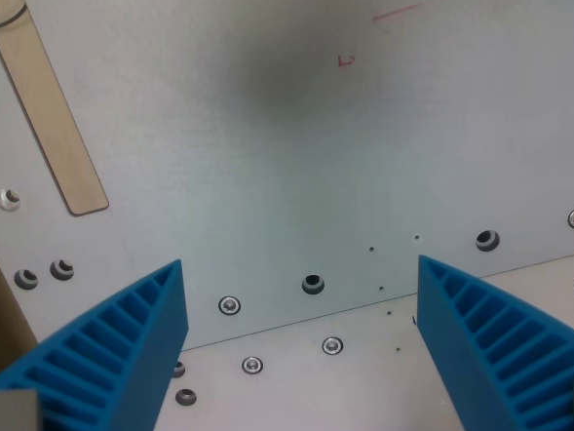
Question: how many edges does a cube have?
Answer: A cube has 12 edges.

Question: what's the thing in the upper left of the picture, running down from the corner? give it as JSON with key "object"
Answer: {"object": "flat tan strip with a rounded end, looks like wood"}

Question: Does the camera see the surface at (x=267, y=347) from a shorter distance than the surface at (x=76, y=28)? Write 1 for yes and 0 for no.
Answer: 0

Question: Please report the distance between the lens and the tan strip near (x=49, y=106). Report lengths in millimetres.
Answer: The camera is 321 mm from the tan strip near (x=49, y=106).

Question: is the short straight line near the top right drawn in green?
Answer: No, it's red.

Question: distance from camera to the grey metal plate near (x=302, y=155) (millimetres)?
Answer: Close to 333 mm.

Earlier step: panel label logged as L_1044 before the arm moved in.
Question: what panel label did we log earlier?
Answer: The panel label logged was L_1044.

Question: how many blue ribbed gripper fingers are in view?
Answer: There are two blue ribbed fingers in view.

